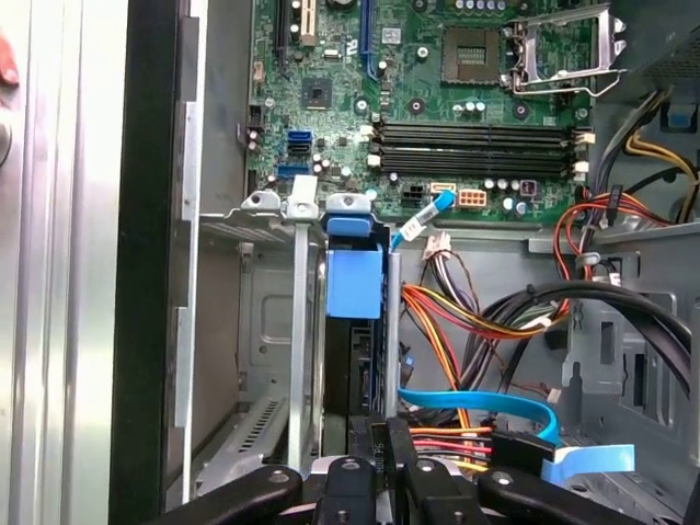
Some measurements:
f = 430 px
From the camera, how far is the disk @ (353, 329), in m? Somewhere near 0.174 meters.
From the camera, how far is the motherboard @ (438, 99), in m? Somewhere near 0.314 meters.
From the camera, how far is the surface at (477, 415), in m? Somewhere near 0.308 meters.
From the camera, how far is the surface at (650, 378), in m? Somewhere near 0.301 meters.
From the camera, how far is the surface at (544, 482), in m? Somewhere near 0.102 meters.
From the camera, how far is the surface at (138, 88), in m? Somewhere near 0.156 meters.
